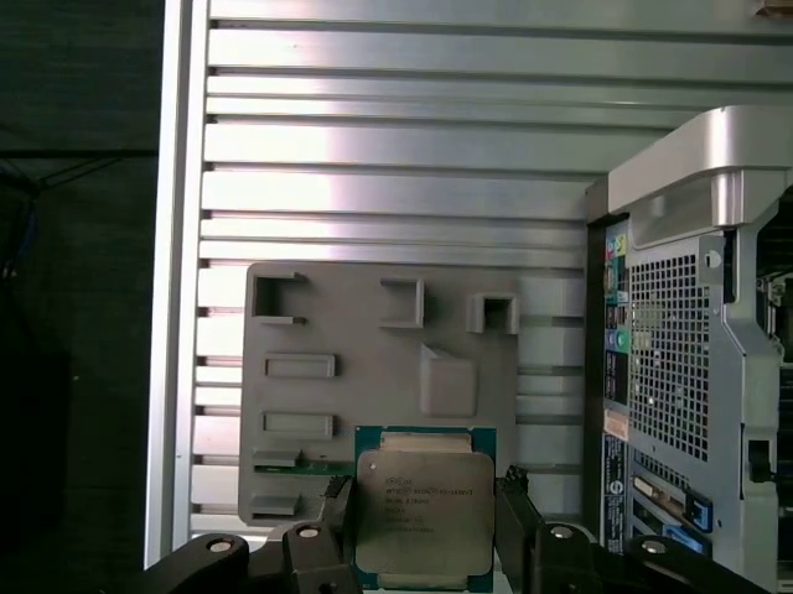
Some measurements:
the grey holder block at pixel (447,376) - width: 3 cm
